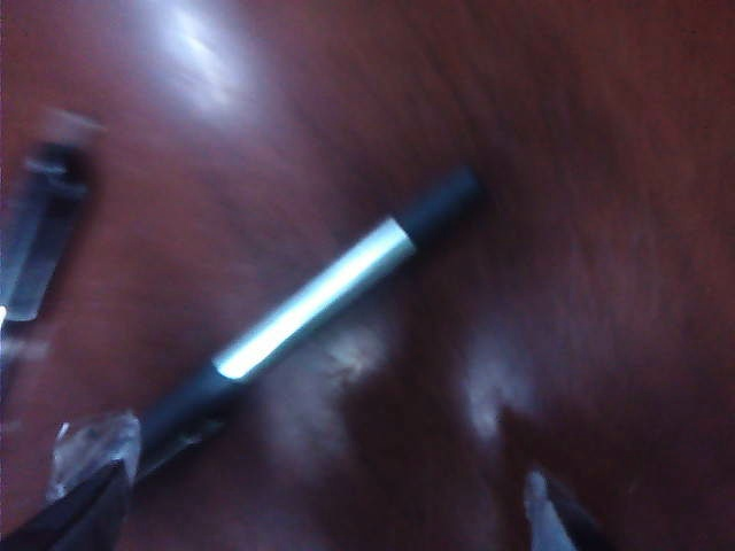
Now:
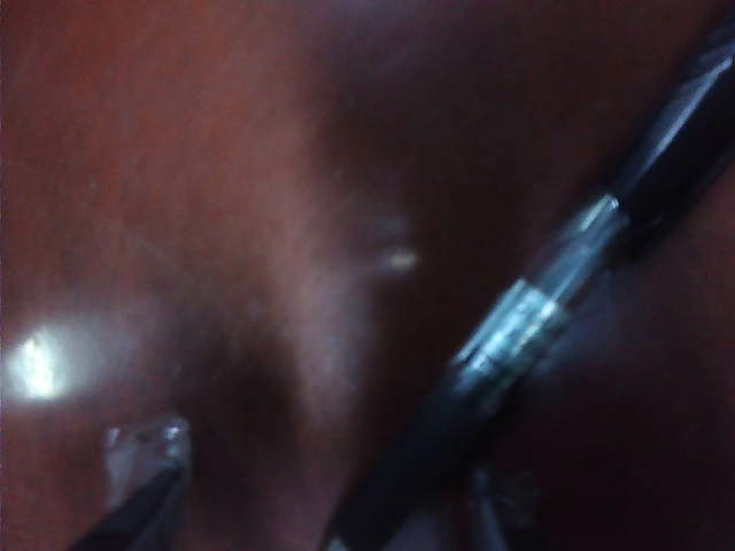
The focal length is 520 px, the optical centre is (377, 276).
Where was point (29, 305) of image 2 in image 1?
out of view
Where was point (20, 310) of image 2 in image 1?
out of view
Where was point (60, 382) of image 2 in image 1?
out of view
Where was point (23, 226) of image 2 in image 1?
out of view
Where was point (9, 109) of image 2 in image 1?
out of view
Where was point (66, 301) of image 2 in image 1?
out of view
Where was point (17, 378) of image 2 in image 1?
out of view
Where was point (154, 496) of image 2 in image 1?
on the gripper
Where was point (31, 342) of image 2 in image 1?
out of view
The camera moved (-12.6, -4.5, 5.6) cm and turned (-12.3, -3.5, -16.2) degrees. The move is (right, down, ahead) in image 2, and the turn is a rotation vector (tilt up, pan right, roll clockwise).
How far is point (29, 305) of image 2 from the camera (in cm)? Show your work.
Match in image 1: out of view, so can't triangulate
Depth by eye ≈ 12.0 cm
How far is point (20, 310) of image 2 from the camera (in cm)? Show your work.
Match in image 1: out of view, so can't triangulate
Depth by eye ≈ 12.1 cm
